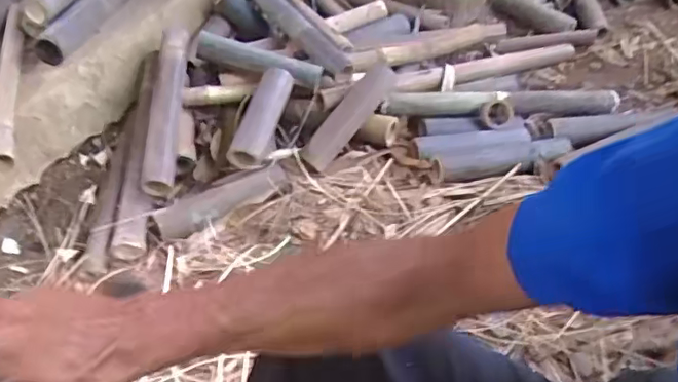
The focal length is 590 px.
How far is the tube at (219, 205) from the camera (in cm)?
140.7
